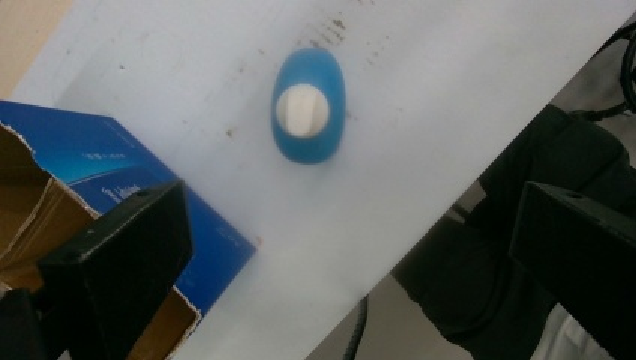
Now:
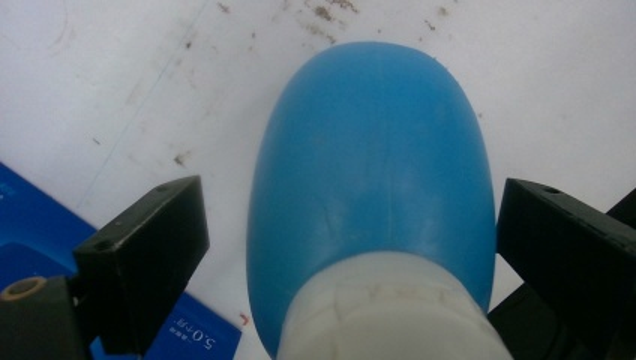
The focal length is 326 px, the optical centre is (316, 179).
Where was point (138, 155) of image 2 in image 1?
[207, 130]
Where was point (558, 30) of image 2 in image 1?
[439, 64]
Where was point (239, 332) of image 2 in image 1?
[256, 248]
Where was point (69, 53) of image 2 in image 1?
[178, 74]
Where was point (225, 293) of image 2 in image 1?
[248, 220]
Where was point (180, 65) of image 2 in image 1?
[236, 80]
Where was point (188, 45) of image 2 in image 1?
[241, 70]
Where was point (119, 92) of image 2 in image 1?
[201, 94]
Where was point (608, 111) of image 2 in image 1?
[474, 108]
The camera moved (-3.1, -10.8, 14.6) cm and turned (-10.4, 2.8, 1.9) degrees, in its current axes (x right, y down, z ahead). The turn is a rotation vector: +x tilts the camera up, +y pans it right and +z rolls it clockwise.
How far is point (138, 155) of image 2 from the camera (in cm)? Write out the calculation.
Same point in image 1: (207, 130)
Lens distortion: small
With the camera's turn undone = (207, 130) rotated by (10.4, -2.8, -1.9) degrees = (181, 70)
Parallax in y = 70 - 155 = -85 px
Pixels from centre = 70 - 179 = -109 px
Depth = (focal length · move down - pixels from centre · move ahead) / parallax = (326 · (-10.8) - (-109) · 14.6) / (-85) = (-3520.8 - (-1591.4)) / (-85) = -1929.4 / (-85) = 22.7 cm
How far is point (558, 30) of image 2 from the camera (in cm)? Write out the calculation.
Same point in image 1: (439, 64)
Lens distortion: small
With the camera's turn undone = (439, 64) rotated by (10.4, -2.8, -1.9) degrees = (426, -9)
Parallax in x = 426 - 558 = -132 px
Pixels from centre = 426 - 316 = 110 px
Depth = (focal length · move right - pixels from centre · move ahead) / parallax = (326 · (-3.1) - 110 · 14.6) / (-132) = (-1010.6 - 1606) / (-132) = -2616.6 / (-132) = 19.8 cm
